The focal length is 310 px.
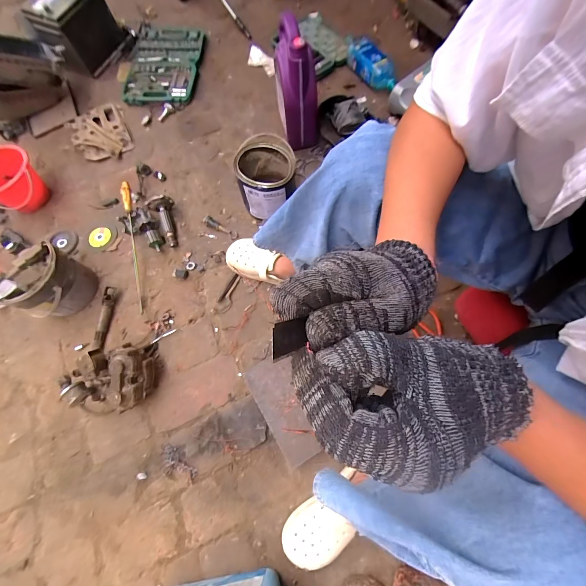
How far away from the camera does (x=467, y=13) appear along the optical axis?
24.8cm

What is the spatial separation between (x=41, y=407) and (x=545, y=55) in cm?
103.8

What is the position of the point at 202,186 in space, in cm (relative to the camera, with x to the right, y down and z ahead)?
(-27.8, -32.7, 94.0)

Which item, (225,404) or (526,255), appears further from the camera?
(225,404)

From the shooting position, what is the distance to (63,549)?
0.642 meters

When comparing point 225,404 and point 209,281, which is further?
point 209,281

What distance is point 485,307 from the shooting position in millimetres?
619

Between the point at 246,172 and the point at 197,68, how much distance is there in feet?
1.742

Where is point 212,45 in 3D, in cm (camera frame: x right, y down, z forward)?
(-28.6, -88.0, 109.3)

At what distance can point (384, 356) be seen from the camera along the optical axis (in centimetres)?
15.4

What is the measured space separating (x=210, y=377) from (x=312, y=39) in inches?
46.42

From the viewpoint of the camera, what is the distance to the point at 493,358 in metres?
0.173

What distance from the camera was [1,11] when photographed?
1.170 metres

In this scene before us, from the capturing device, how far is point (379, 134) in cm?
36.7

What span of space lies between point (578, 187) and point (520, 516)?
25.8cm

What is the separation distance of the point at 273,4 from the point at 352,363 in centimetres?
155.3

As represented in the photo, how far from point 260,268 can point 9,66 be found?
2.983 ft

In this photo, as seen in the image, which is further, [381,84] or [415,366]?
[381,84]

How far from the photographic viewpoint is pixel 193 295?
822 mm

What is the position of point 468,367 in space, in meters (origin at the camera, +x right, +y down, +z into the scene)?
(0.092, 0.039, 0.162)

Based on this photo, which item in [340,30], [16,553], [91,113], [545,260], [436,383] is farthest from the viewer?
[340,30]

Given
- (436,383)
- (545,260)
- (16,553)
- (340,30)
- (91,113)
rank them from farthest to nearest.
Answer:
(340,30) → (91,113) → (16,553) → (545,260) → (436,383)

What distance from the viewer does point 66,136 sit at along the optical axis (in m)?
0.958
